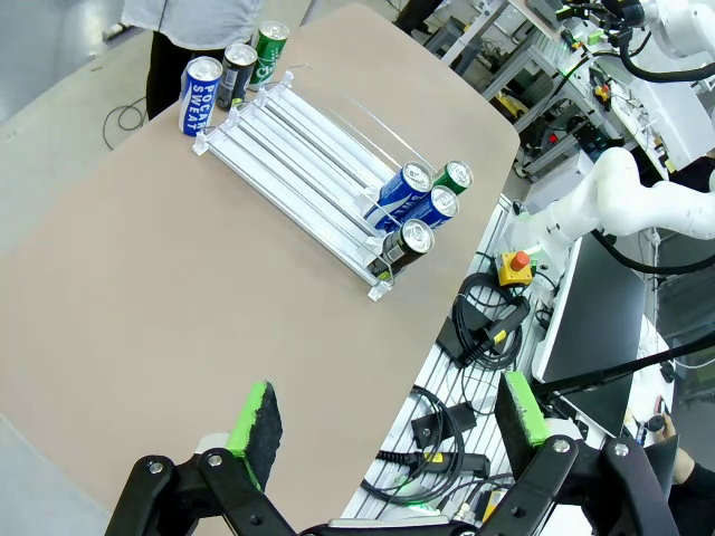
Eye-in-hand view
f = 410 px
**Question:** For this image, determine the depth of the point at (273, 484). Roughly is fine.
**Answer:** Maybe 47 centimetres.

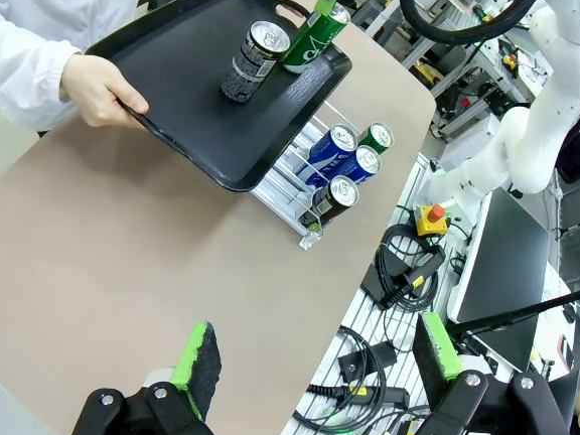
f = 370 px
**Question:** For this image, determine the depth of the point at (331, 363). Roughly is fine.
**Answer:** Maybe 73 centimetres.

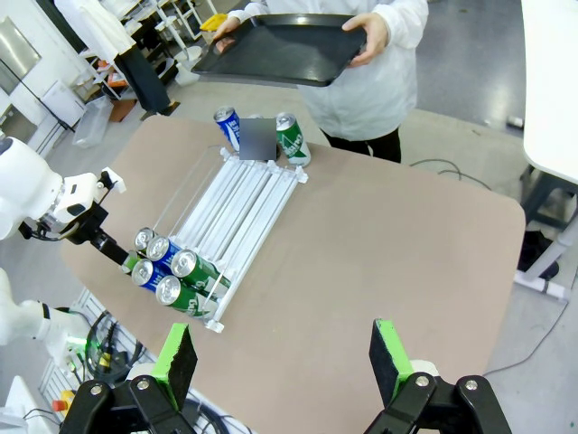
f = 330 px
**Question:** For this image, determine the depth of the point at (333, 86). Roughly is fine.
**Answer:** Maybe 77 centimetres.

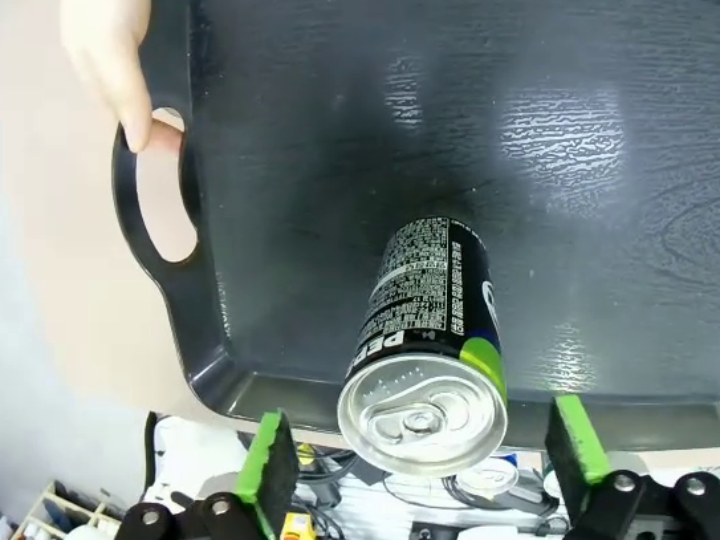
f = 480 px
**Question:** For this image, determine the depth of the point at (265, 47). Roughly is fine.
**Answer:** Maybe 22 centimetres.

